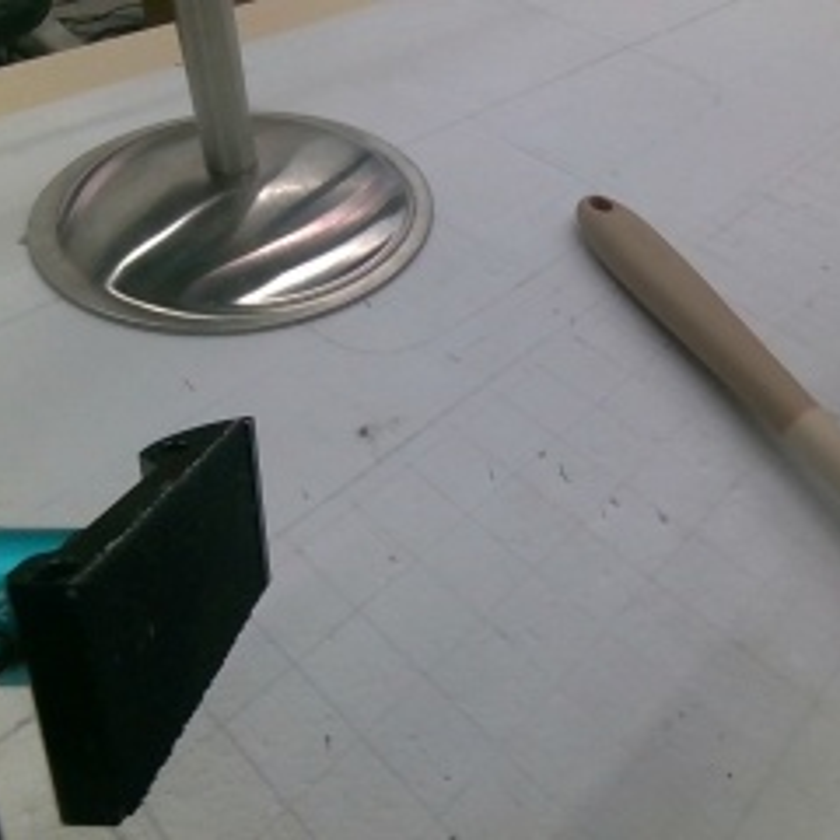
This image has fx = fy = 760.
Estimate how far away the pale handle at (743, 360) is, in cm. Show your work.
Physical size ≈ 1.8 cm
Edges: (720, 383), (760, 345)
Size in pixels = √((760 − 720)² + (383 − 345)²) = 55 px
Depth = focal length × physical size / size in pixels = 760 × 1.8 / 55 = 24.9 cm
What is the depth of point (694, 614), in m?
0.19
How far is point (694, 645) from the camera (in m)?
0.19
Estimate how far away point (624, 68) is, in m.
0.41
